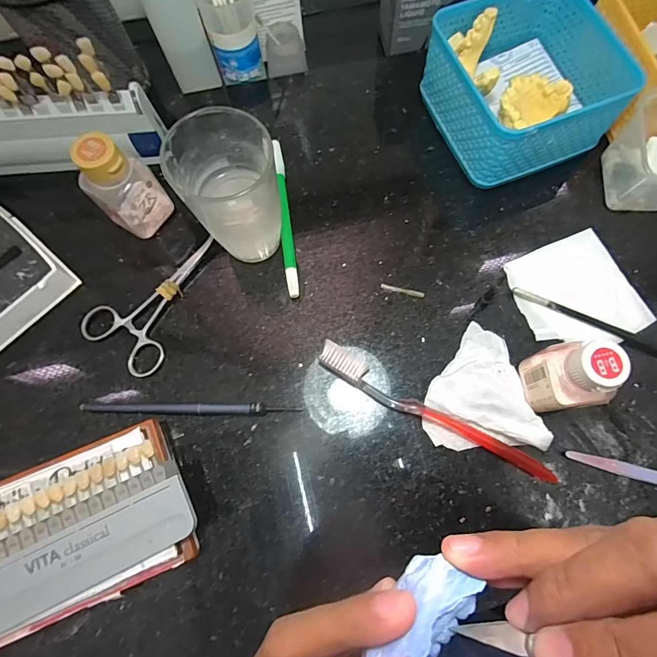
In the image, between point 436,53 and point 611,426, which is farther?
point 436,53

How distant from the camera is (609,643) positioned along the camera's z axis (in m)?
0.088

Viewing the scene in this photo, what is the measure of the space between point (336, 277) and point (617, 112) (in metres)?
0.257

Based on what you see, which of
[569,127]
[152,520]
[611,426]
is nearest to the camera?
[152,520]

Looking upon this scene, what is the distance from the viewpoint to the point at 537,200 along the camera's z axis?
0.329 m

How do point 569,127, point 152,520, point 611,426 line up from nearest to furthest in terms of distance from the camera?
point 152,520 < point 611,426 < point 569,127

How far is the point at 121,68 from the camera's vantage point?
382 mm

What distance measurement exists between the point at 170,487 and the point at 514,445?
23.6 centimetres

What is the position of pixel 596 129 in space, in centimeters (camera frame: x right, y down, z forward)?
(22.3, -16.4, 31.4)

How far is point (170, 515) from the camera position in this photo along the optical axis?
0.240 metres

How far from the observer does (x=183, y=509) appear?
24.1 centimetres

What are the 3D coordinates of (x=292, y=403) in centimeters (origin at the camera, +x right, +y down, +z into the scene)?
(-2.6, 5.7, 28.5)

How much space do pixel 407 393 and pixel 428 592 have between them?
0.551ft

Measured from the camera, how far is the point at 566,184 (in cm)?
33.6

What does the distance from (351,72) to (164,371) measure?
324 millimetres

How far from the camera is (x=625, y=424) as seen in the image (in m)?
0.266

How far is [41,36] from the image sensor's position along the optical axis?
0.343m

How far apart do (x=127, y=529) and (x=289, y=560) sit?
0.341 feet

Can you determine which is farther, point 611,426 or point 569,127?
point 569,127

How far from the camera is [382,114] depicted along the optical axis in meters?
0.365

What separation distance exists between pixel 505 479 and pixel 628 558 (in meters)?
0.177

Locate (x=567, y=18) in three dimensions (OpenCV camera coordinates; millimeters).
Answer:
(204, -262, 330)

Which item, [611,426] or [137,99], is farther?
[137,99]
